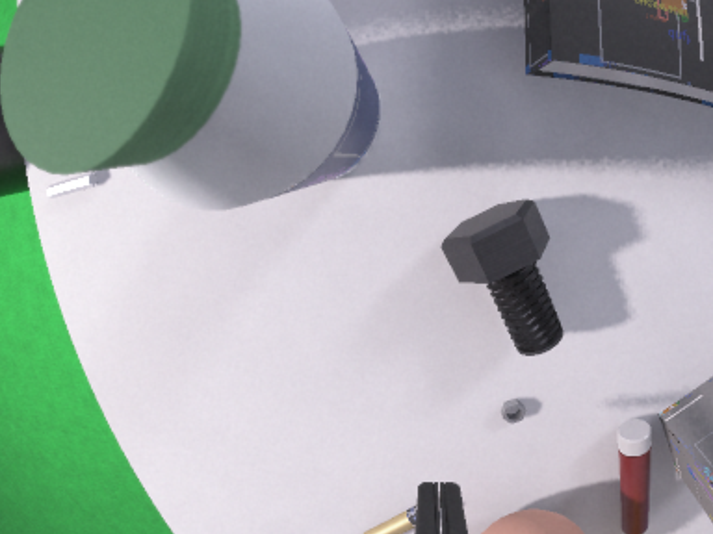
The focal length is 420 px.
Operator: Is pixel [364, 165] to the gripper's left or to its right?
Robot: Left.
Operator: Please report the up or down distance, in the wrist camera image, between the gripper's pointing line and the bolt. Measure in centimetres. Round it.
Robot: 7 cm up.
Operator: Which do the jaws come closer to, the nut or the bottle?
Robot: The nut.
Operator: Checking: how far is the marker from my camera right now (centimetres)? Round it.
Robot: 18 cm.
